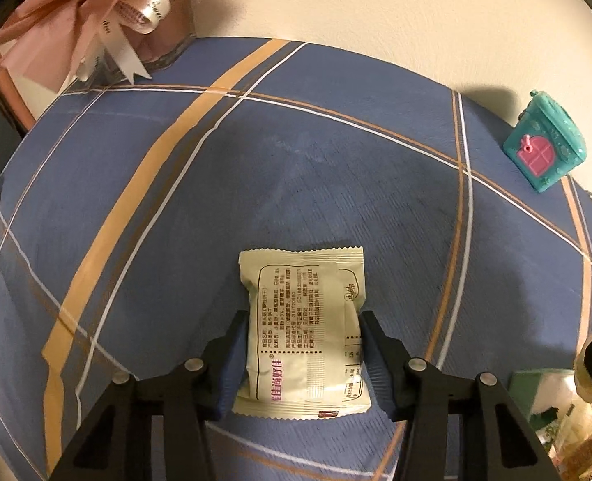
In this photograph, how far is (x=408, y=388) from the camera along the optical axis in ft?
0.214

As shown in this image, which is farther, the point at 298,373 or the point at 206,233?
the point at 206,233

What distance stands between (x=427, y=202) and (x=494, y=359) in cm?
11.9

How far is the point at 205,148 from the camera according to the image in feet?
0.559

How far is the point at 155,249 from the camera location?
14.1 centimetres

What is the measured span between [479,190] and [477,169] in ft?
0.084

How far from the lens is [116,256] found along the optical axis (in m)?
0.138

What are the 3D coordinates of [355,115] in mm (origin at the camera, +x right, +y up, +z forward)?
(48, 103, 186)

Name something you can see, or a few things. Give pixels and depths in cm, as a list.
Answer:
- blue plaid cloth (304,167): 16.3 cm
- cream snack packet (304,332): 10.3 cm

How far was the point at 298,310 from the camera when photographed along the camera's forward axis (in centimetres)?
10.7

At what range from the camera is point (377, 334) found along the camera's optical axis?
94 mm

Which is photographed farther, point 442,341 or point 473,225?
point 473,225

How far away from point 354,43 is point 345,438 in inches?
14.86

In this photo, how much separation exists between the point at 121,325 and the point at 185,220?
0.078m

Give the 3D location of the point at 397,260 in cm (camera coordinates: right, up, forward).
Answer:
(5.9, -1.1, 13.9)

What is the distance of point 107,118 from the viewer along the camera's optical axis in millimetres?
197

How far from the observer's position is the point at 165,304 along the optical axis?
0.420 ft

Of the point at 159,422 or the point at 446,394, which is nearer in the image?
the point at 446,394
